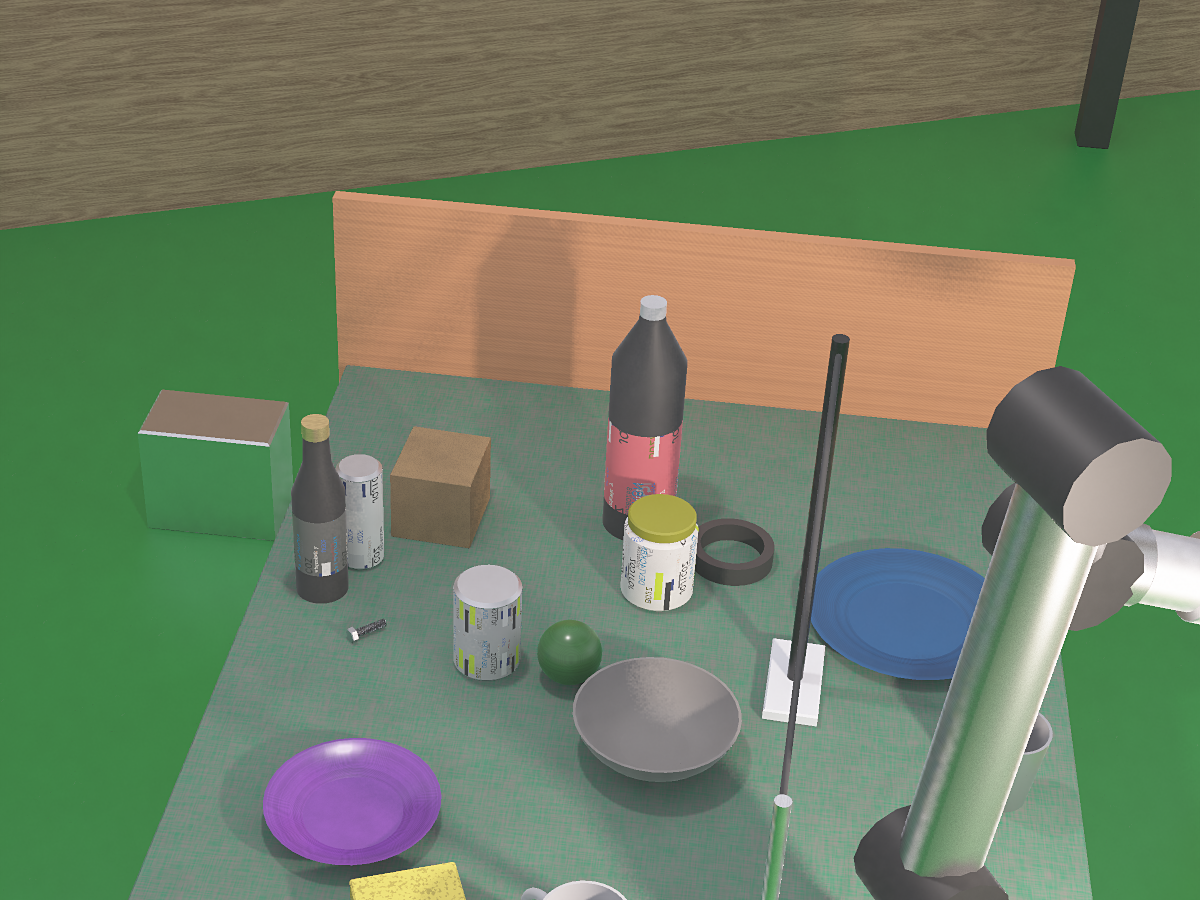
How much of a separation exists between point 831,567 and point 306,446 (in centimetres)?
63.5

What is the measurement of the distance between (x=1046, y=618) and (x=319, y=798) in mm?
816

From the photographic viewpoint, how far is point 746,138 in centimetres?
472.5

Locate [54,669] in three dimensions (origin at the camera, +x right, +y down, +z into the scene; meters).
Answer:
(-0.856, 0.345, 3.071)

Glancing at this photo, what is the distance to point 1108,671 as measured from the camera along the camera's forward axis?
3183 mm

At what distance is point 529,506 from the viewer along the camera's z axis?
7.903 feet

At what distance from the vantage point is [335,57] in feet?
13.94

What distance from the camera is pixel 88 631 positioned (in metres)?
3.15

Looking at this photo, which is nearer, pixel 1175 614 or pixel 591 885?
pixel 591 885

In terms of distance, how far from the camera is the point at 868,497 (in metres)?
2.46

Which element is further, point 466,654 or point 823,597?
point 823,597

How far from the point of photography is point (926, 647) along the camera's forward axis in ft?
7.27

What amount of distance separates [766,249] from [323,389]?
58.35 inches

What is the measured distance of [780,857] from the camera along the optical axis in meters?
1.66

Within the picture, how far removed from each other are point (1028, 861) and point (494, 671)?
595 mm

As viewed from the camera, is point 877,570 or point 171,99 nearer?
point 877,570

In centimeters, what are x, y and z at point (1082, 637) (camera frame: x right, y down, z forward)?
(80.2, 31.2, 325.1)
